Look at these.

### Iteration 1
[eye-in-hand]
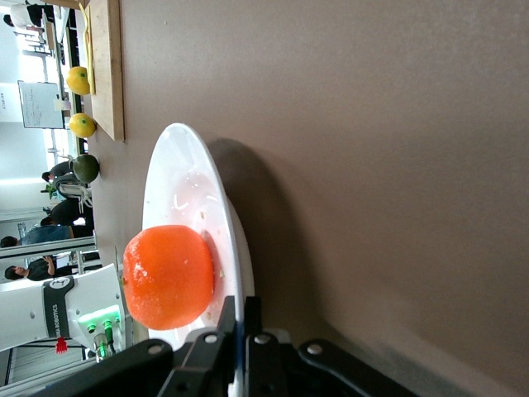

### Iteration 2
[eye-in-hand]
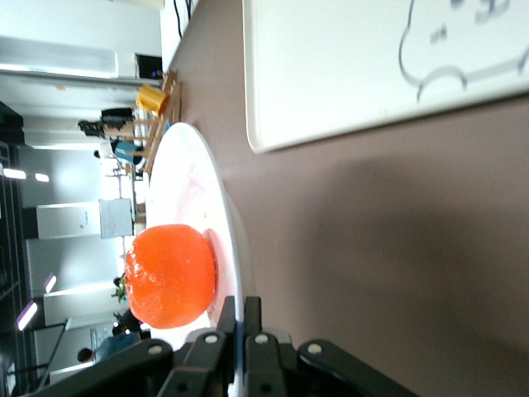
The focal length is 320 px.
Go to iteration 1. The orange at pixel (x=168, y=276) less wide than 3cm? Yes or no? no
